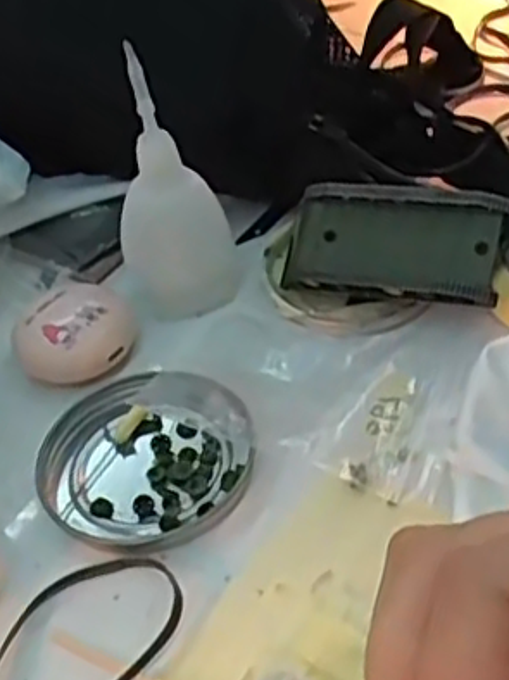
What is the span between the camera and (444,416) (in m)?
0.363

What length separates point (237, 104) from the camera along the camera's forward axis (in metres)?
0.426

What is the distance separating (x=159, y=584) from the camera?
1.072 ft

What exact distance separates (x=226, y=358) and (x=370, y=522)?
0.102 metres

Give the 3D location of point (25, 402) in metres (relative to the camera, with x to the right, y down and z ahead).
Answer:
(-0.094, 0.026, 0.407)

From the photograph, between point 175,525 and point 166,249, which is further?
point 166,249

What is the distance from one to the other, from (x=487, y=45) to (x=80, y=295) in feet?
0.978

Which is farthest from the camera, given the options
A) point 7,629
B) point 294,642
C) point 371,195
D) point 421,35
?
point 421,35

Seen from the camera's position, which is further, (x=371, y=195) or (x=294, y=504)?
(x=371, y=195)

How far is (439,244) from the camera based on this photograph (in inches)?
15.33

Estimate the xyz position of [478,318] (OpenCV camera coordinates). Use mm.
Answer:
(92, -9, 395)

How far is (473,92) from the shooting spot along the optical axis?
52.0 centimetres

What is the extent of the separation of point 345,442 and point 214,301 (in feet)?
0.350

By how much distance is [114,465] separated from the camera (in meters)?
0.371

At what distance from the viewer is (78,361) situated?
394mm

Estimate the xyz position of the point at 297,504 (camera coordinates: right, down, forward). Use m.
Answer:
(0.015, 0.057, 0.335)

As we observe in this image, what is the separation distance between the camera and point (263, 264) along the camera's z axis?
16.87 inches

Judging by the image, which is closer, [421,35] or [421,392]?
[421,392]

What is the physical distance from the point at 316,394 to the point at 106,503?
0.087m

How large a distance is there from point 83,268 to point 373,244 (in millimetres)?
138

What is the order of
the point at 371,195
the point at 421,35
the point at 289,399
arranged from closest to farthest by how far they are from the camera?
the point at 289,399, the point at 371,195, the point at 421,35

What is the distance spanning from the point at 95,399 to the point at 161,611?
0.100m

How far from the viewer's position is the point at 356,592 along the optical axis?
0.280 meters
